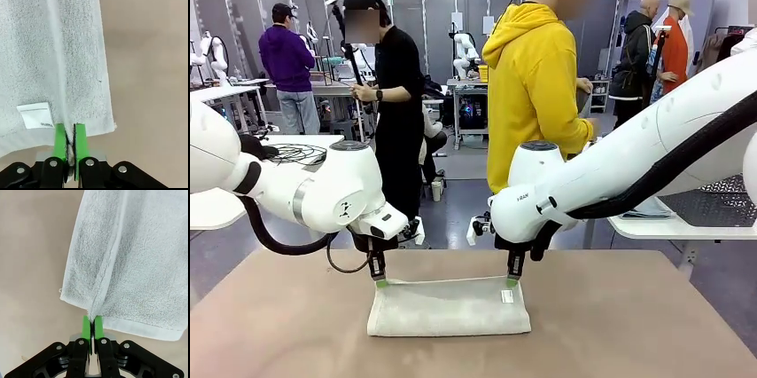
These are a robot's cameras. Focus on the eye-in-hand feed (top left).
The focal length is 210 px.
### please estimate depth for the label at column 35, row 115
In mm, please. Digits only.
181

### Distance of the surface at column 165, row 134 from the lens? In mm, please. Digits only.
235

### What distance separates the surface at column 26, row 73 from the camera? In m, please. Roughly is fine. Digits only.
0.17

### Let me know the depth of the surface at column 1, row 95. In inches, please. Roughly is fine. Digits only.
7

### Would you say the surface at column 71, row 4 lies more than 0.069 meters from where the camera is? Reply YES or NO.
YES

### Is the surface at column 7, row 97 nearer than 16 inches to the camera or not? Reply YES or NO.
YES

